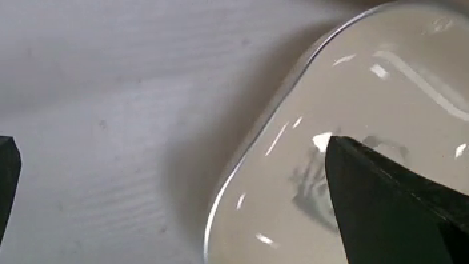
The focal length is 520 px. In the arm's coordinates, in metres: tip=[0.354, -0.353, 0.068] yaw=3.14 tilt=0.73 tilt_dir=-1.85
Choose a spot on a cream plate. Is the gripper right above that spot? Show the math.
Cream plate: at (409, 79)
Where the gripper would land: (141, 106)
Error right in the picture ≈ 0.119 m
Error up in the picture ≈ 0.005 m
Picture right, in the arm's axes = (cos(yaw), sin(yaw)) = (cos(3.14), sin(3.14)) = (-1.000, 0.002)
Picture up, in the arm's axes = (-sin(yaw), cos(yaw)) = (-0.002, -1.000)
Move = error right × picture right + error up × picture up = 0.119 × (-1.000, 0.002) + 0.005 × (-0.002, -1.000) = (-0.119, -0.005) m
Target = tip + move = (0.354, -0.353) + (-0.119, -0.005) = (0.235, -0.358) m
Distance to move = √((-0.119)² + (-0.005)²) = 0.119 m
Lined up (within 0.02 m)? 0.119 ≥ 0.02, so no
